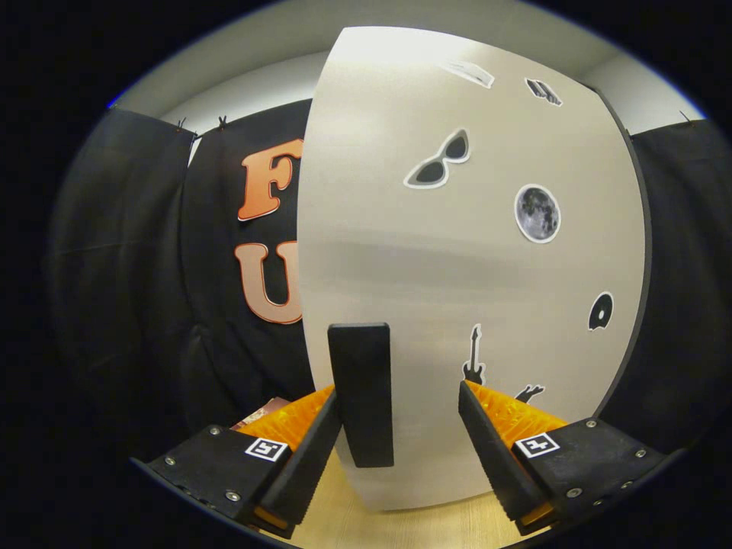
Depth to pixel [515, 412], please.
Somewhere near 9 cm.

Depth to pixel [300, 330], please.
Somewhere near 72 cm.

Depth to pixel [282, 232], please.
Somewhere near 70 cm.

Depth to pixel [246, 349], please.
Somewhere near 80 cm.

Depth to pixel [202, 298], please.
Somewhere near 80 cm.

